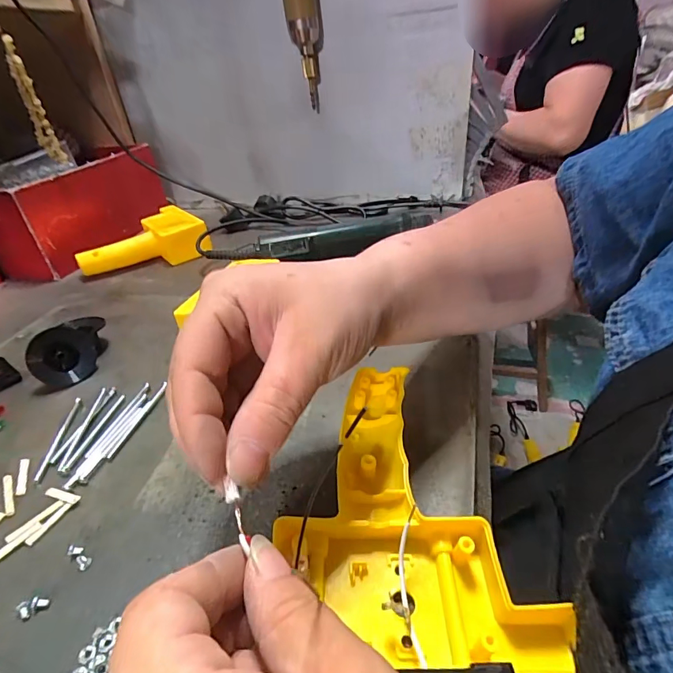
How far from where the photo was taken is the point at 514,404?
1.365 meters

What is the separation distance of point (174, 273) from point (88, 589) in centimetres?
38.9

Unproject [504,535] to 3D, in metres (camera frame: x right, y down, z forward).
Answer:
(0.108, 0.127, 0.265)

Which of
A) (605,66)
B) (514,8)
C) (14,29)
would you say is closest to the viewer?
(14,29)

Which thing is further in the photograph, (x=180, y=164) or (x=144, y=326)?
(x=180, y=164)

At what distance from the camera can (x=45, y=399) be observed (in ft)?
1.097

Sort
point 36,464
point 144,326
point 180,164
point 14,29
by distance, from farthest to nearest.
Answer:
point 180,164 > point 14,29 > point 144,326 > point 36,464

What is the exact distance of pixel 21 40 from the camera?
562 millimetres

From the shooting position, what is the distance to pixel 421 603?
18.4 centimetres

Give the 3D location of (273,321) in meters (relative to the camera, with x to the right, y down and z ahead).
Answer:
(-0.026, -0.006, 0.170)

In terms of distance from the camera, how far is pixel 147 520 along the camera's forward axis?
0.765ft

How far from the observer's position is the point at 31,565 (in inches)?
8.70

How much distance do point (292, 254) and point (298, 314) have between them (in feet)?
1.076

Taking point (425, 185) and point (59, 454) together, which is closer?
point (59, 454)

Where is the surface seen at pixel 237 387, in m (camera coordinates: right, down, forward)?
(-0.047, 0.024, 0.197)

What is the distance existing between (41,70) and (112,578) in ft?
2.310

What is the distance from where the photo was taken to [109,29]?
2.052 ft

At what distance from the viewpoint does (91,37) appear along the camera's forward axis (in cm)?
60.9

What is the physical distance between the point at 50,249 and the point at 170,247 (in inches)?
5.75

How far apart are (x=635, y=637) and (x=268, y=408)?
14.6cm

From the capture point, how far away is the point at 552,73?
2.958 ft

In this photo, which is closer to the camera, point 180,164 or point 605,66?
point 180,164

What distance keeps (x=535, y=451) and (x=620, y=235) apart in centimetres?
111.7
